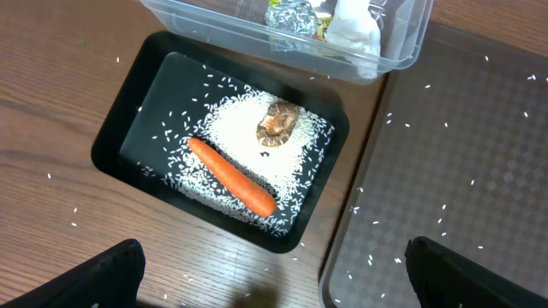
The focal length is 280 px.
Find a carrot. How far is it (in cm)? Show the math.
Pixel: (244, 188)
Endpoints: (188, 141), (273, 212)
Span in the image = sqrt((273 - 188)**2 + (212 - 141)**2) = 111 px
Real span ~ 13.8 cm
Depth = focal length * real span / span in the image = 280 * 13.8 / 111 = 34.8 cm
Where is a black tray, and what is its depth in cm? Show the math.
Pixel: (164, 44)
Endpoints: (118, 94), (323, 187)
Span in the image = sqrt((323 - 118)**2 + (187 - 94)**2) = 225 px
Real span ~ 28.3 cm
Depth = focal length * real span / span in the image = 280 * 28.3 / 225 = 35.2 cm
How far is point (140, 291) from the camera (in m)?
0.356
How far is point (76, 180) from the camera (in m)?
0.365
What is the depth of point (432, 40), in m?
0.372
